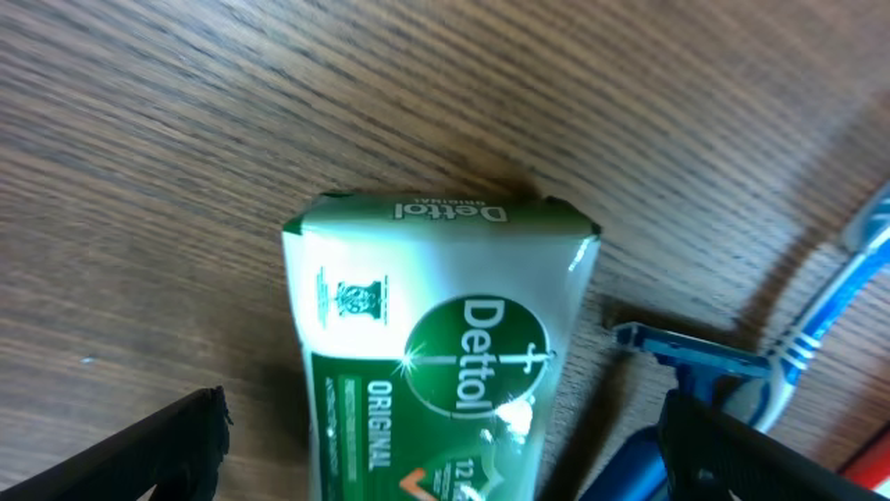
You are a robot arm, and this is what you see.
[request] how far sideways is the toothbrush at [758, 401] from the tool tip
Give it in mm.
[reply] 87 to the right
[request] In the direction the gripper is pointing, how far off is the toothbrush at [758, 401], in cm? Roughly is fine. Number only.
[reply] 2
